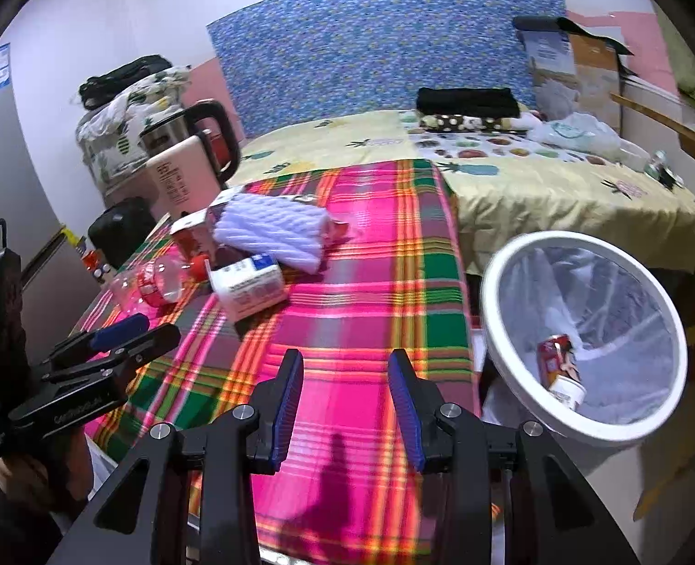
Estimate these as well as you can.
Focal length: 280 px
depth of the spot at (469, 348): 8 in.
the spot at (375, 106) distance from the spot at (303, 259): 52 in.
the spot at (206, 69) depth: 44 in.
